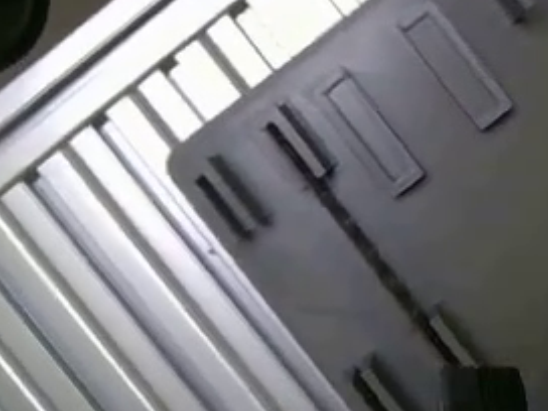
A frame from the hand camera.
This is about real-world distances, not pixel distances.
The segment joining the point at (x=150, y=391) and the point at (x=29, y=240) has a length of 9 cm.
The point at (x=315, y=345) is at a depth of 35 cm.
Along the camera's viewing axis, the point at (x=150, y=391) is 38 cm out.
